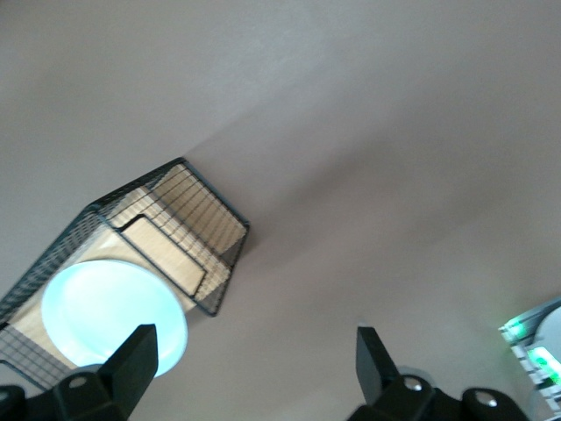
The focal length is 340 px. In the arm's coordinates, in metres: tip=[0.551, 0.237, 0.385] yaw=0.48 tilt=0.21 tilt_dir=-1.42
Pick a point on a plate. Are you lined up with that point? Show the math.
Plate: at (96, 302)
Spot straight below the gripper: (290, 172)
Gap right in the picture ≈ -0.246 m
Gap up in the picture ≈ -0.136 m
Picture right, in the arm's axes = (cos(yaw), sin(yaw)) = (cos(0.48), sin(0.48)) = (0.887, 0.462)
Picture up, in the arm's axes = (-sin(yaw), cos(yaw)) = (-0.462, 0.887)
Move = gap right * picture right + gap up * picture up = -0.246 * (0.887, 0.462) + (-0.136) * (-0.462, 0.887) = (-0.155, -0.234) m
Goal = tip + move = (0.551, 0.237) + (-0.155, -0.234) = (0.396, 0.003) m
Distance to move = sqrt((-0.155)^2 + (-0.234)^2) = 0.281 m
Lined up (within 0.02 m)? 0.281 >= 0.02, so no
